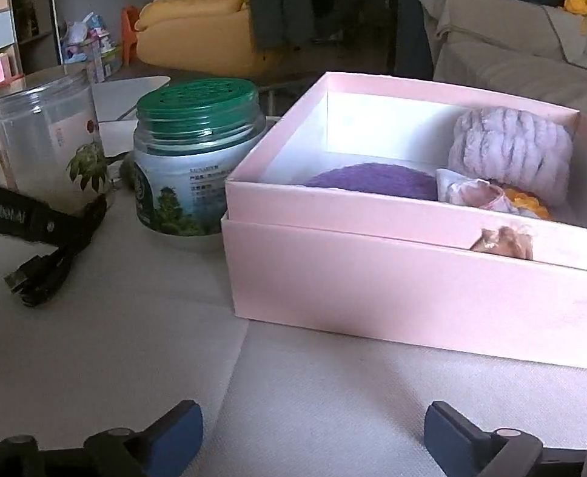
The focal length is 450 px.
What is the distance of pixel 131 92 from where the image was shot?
106.6 centimetres

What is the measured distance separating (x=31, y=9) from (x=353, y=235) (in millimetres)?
2855

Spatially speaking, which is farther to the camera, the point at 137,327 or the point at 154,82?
the point at 154,82

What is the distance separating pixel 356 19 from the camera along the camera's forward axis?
1795 millimetres

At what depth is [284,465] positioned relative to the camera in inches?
5.57

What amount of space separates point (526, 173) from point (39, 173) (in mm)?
305

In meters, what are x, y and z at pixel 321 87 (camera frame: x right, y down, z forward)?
(0.019, -0.105, 0.302)

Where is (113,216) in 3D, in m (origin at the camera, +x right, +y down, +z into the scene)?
(-0.120, -0.017, 0.287)

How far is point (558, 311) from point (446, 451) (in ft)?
0.289

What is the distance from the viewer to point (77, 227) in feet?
0.782

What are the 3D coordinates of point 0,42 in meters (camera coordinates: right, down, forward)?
(-1.508, -1.073, 1.839)

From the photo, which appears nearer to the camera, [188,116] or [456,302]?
[456,302]

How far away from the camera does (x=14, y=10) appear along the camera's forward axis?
1963 mm

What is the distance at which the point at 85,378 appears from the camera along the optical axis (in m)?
0.175

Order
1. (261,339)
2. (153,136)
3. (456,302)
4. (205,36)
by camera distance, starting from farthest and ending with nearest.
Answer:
(205,36) > (153,136) > (261,339) > (456,302)

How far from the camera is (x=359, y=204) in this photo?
0.160m

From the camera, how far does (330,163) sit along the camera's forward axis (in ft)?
1.090

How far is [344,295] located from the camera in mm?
181

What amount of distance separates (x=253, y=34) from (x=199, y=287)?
1642 millimetres

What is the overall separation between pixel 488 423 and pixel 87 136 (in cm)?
27.3

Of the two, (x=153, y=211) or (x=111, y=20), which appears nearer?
(x=153, y=211)

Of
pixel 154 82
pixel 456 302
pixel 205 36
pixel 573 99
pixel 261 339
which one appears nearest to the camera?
pixel 456 302

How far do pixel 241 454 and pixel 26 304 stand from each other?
0.150 m
